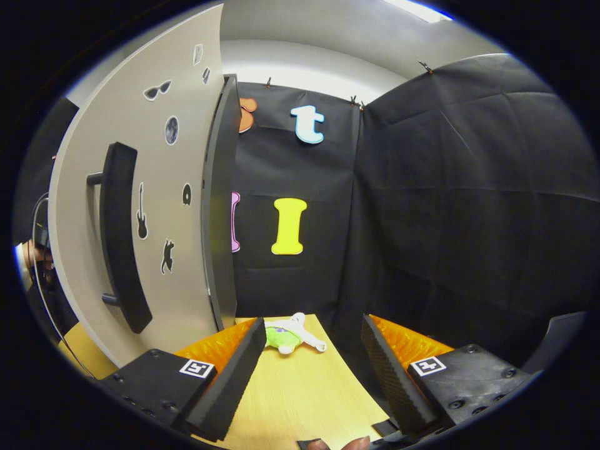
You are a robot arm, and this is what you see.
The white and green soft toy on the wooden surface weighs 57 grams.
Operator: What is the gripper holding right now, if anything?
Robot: The gripper isn't holding anything; its jaws are open.
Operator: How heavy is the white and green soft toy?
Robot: 57 grams
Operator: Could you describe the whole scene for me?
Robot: A wide fisheye view shows two gripper jaws reaching toward a wooden surface where a small white and green soft toy lies. On the left is a pale door with a black handle and several dark stickers, while black cloth hangs behind with colourful letter shapes on it.
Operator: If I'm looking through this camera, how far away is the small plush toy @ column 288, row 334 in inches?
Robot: 21.3 inches.
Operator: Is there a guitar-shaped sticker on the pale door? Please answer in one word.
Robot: Yes
